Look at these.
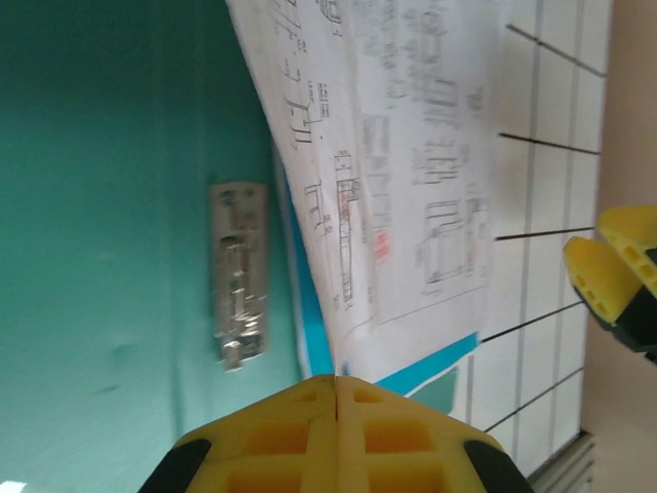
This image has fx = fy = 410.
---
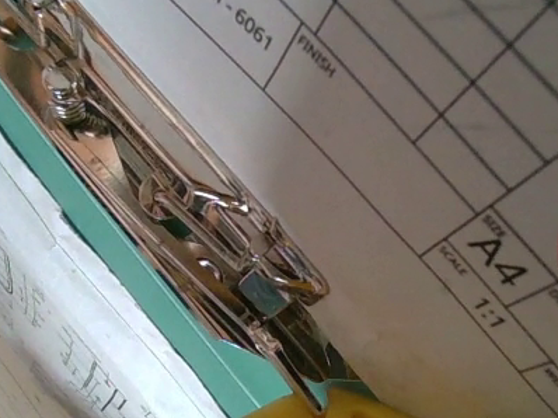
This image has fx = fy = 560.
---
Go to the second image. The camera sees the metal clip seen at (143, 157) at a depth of 9.1cm.
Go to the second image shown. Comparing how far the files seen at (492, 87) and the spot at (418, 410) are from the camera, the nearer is the files seen at (492, 87).
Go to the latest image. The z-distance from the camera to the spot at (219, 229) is 8.6cm.
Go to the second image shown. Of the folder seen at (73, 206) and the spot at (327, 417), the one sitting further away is the folder seen at (73, 206).
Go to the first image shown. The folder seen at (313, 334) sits 26.0cm from the camera.
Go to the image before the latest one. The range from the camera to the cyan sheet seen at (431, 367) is 34.3cm.
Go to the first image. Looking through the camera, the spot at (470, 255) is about 36.8cm away.
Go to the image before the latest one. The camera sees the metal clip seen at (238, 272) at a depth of 22.3cm.
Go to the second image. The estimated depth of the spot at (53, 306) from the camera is 19.4cm.
